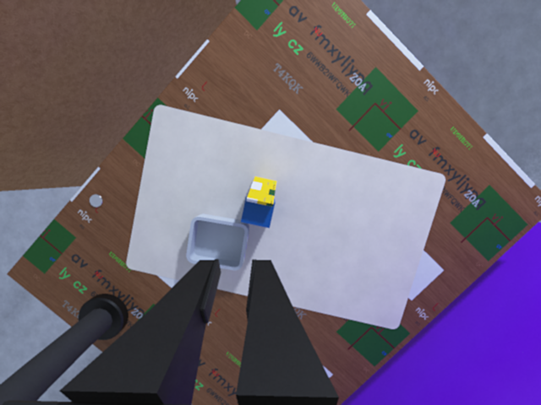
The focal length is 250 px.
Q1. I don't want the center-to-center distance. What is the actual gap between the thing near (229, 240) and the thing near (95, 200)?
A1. Roughly 18cm

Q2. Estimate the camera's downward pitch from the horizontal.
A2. Roughly 84 degrees

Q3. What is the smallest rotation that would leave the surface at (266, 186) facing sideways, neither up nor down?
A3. Roughly 22 degrees

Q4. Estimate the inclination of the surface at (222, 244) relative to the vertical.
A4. Roughly 90 degrees

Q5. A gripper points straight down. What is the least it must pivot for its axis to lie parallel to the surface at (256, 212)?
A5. Roughly 90 degrees

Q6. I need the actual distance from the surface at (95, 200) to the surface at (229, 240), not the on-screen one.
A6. Roughly 27cm

